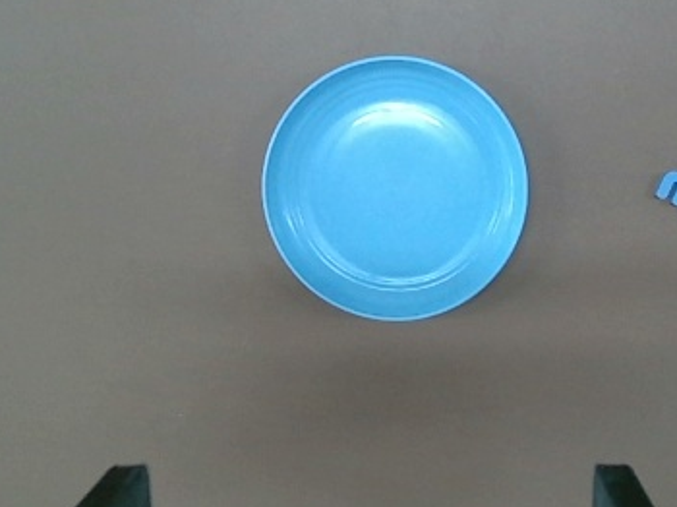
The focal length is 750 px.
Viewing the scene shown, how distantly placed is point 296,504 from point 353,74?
0.353 meters

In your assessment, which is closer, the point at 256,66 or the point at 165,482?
the point at 256,66

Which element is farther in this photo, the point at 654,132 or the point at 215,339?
the point at 215,339

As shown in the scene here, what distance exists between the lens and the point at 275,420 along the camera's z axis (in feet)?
2.064

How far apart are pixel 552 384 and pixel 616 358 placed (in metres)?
0.054

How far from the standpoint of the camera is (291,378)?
62.0 cm

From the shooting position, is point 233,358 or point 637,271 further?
point 233,358

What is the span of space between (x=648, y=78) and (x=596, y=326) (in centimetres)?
19.6

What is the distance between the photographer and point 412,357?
60.2 centimetres

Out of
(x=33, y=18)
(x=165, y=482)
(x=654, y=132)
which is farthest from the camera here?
(x=165, y=482)

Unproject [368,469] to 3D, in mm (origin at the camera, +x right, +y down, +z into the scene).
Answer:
(26, 175, 626)

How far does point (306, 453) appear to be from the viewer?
2.070ft

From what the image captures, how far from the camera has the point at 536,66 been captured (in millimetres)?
545

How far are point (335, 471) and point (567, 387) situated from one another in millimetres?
201

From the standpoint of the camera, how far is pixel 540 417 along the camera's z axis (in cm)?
59.7

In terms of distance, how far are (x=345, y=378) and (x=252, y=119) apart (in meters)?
0.218

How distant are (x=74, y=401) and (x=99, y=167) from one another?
0.641 feet

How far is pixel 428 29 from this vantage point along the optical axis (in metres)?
0.552

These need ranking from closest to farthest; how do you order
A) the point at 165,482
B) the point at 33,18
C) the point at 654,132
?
the point at 654,132 → the point at 33,18 → the point at 165,482

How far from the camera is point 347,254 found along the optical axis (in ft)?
1.910

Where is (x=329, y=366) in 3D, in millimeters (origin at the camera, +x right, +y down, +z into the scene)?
(-5, 90, 614)

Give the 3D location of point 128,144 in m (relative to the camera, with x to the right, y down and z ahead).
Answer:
(-0.162, -0.086, 0.602)

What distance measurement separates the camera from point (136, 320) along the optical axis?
62.9 centimetres
